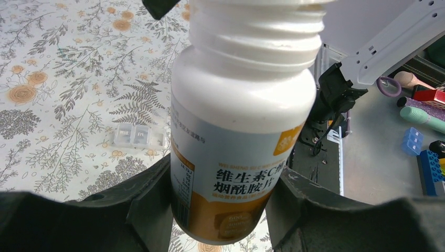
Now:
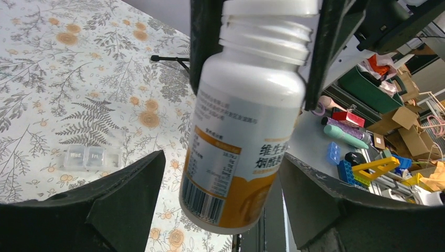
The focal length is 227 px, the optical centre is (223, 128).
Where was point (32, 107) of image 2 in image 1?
[91, 89]
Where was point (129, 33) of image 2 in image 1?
[178, 15]
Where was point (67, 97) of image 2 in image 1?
[120, 80]
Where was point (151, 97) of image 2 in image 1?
hidden
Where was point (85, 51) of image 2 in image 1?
[136, 36]
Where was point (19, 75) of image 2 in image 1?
[82, 61]
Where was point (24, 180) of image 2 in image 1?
[84, 153]
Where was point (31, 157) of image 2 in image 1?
[89, 133]
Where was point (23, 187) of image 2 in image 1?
[83, 159]
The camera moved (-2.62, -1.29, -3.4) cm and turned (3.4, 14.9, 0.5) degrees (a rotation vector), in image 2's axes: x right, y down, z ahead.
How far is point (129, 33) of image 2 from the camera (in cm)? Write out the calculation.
In image 1: (178, 15)
Lens distortion: small
With the camera's turn undone = (178, 15) rotated by (-3.4, -14.9, -0.5) degrees = (113, 23)
Shift in x = 113 - 129 = -16 px
Pixels from centre = 113 - 223 = -110 px
Depth = (focal length × move right - pixels from centre × move ahead) / shift = (227 × (-2.62) - (-110) × (-3.4)) / (-16) = (-594.74 - 374) / (-16) = -968.74 / (-16) = 60.5 cm
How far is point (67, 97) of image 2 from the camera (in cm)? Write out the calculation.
In image 1: (120, 80)
Lens distortion: small
With the camera's turn undone = (120, 80) rotated by (-3.4, -14.9, -0.5) degrees = (39, 88)
Shift in x = 39 - 67 = -28 px
Pixels from centre = 39 - 223 = -184 px
Depth = (focal length × move right - pixels from centre × move ahead) / shift = (227 × (-2.62) - (-184) × (-3.4)) / (-28) = (-594.74 - 625.6) / (-28) = -1220.34 / (-28) = 43.6 cm
